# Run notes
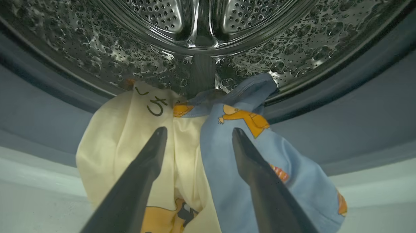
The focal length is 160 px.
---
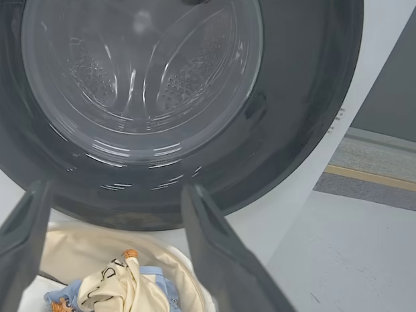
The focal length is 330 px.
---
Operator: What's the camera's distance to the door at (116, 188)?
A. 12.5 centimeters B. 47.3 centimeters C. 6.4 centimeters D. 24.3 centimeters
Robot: B. 47.3 centimeters
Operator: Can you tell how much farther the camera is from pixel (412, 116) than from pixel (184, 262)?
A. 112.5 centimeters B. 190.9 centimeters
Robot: A. 112.5 centimeters
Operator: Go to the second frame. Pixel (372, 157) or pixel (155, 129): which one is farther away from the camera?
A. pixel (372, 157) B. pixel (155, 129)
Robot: A. pixel (372, 157)
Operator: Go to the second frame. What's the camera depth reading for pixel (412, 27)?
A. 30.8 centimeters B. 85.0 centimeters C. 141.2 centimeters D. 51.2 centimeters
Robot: C. 141.2 centimeters
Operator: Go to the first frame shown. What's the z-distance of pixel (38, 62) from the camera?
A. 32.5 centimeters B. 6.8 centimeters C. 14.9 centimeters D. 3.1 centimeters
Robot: C. 14.9 centimeters
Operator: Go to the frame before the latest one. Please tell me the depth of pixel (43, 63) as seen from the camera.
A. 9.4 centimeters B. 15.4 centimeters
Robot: B. 15.4 centimeters
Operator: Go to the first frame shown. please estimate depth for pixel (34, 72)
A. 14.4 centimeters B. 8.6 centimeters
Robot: A. 14.4 centimeters
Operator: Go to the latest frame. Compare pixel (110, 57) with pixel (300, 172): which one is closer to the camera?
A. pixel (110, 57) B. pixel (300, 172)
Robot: A. pixel (110, 57)
